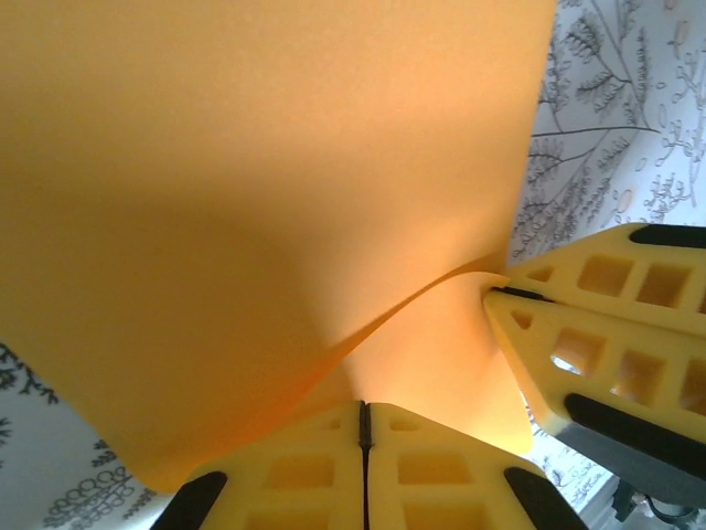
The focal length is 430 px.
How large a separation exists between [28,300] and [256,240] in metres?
0.03

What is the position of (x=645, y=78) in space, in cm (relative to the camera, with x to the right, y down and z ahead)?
(9.1, -5.9, 13.4)

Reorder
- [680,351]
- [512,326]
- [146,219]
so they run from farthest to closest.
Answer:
[512,326]
[680,351]
[146,219]

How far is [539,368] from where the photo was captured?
3.78 inches

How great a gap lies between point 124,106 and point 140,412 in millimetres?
49

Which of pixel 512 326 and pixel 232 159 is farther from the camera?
pixel 512 326

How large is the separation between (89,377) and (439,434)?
0.06 meters

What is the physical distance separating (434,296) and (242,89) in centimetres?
6.5

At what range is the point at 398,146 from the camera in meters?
0.09

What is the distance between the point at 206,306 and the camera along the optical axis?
0.239ft

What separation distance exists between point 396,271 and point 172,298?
0.155 feet

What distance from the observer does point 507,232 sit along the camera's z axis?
117 mm

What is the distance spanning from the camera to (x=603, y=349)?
0.09 metres

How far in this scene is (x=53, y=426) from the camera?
0.07m

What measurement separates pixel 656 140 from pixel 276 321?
6.06 inches

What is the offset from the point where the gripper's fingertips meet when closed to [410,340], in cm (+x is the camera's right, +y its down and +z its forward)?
(1.2, -1.6, 1.3)

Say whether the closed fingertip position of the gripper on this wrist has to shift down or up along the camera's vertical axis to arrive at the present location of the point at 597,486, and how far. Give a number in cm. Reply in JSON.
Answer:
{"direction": "down", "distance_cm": 11.9}

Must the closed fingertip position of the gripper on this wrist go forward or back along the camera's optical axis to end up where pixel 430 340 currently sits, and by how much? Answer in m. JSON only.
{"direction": "forward", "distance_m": 0.017}

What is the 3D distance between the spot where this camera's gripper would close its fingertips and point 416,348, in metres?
0.02

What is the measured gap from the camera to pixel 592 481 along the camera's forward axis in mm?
282

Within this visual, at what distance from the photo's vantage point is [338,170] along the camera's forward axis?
0.08 metres

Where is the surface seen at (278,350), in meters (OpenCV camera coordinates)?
(-0.015, 0.017, 0.085)

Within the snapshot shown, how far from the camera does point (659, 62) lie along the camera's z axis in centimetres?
13.5

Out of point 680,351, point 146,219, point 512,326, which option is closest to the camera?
point 146,219

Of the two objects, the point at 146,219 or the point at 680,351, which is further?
the point at 680,351

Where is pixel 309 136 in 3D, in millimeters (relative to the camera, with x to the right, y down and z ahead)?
(-8, -22, 73)

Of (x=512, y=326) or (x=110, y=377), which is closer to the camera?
(x=110, y=377)
